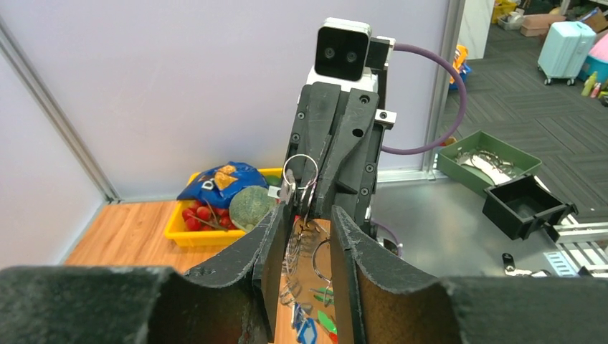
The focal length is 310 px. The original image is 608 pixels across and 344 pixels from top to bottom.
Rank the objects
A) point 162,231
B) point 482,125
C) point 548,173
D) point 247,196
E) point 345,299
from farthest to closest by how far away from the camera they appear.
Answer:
point 482,125 > point 548,173 > point 162,231 > point 247,196 > point 345,299

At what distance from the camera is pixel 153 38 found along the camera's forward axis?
0.714 meters

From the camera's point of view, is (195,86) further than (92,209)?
No

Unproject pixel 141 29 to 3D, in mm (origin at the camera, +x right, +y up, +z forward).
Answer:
(-383, 333, 700)

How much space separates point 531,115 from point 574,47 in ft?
2.846

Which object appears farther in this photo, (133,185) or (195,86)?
(133,185)

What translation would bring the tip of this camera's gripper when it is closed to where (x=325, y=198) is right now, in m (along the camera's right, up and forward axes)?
(0.009, 0.005, 0.012)

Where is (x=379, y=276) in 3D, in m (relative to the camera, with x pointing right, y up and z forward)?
(0.017, -0.024, 0.074)

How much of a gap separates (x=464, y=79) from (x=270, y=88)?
2.959 metres

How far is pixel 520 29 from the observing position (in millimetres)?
4170

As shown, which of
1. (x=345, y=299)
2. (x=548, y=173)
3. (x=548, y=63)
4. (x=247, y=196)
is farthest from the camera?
(x=548, y=63)

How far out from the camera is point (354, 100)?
227 millimetres

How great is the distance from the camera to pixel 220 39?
716mm

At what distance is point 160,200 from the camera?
39.25 inches

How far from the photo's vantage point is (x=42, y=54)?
736 mm

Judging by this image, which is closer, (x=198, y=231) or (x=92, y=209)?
(x=198, y=231)

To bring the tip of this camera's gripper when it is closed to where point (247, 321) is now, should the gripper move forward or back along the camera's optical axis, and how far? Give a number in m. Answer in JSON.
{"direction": "back", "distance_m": 0.089}

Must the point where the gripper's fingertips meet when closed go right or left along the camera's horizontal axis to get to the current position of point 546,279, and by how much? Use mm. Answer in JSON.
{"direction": "right", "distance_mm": 28}

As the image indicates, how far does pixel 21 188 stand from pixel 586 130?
3.333 m

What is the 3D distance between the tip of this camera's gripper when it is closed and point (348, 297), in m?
0.070

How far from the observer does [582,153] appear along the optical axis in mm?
2191

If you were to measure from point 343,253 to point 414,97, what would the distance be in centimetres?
79.4

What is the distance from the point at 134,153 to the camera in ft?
3.021

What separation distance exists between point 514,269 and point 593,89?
10.493ft

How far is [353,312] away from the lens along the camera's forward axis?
0.247 feet

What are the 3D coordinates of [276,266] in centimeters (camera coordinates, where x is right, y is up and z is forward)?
(-1.2, -3.3, 11.0)

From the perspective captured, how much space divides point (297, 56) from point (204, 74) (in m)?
0.236
